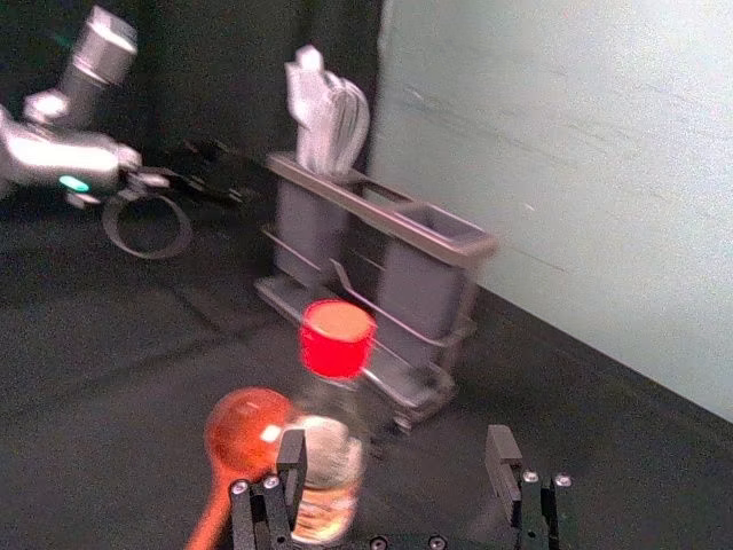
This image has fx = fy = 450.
Prompt: Can you tell how far the cap at (337, 331) is from the camera, in cm?
Response: 18.8

Prompt: Compared to 2 centimetres, is the cap at (337, 331) wider?
Response: Yes

